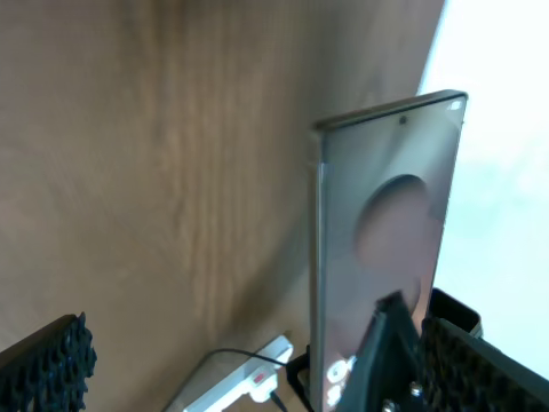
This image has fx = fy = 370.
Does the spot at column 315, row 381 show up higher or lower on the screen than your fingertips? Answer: lower
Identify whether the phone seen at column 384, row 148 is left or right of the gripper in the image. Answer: right
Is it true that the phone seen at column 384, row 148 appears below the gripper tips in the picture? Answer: no
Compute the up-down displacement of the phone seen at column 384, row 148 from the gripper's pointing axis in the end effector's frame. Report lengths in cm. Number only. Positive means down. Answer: -3.1
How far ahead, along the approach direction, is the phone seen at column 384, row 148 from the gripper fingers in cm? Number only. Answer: 6.3
